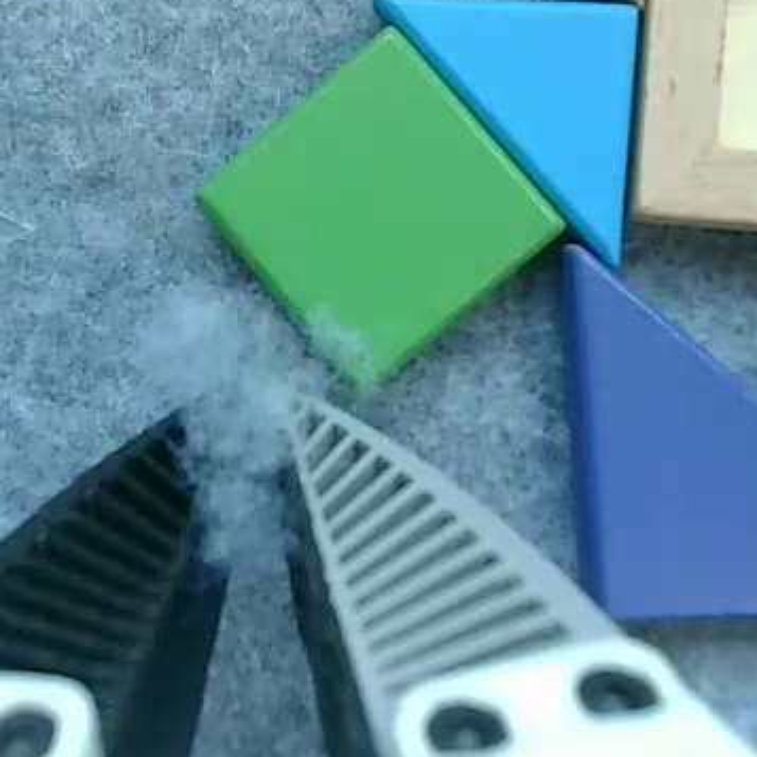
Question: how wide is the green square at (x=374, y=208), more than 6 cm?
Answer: no

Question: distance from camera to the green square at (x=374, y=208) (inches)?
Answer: around 4.8 in

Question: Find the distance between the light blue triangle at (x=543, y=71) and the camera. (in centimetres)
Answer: around 12.1 cm

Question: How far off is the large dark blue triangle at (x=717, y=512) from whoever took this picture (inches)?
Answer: around 4.5 in

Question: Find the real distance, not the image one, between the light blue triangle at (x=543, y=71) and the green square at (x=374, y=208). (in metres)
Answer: around 0.028 m

